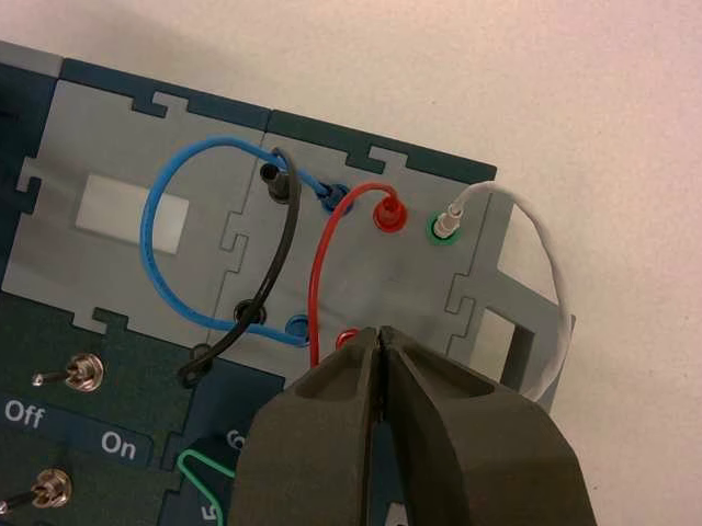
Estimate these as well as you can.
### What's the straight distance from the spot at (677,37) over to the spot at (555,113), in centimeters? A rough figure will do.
I'd say 8cm.

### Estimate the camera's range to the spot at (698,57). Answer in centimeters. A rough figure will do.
Estimated at 27cm.

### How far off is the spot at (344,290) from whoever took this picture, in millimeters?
About 198mm from the camera.

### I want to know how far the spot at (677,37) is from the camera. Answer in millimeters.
The depth is 272mm.

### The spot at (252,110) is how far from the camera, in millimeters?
About 203mm from the camera.

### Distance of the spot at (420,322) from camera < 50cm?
yep

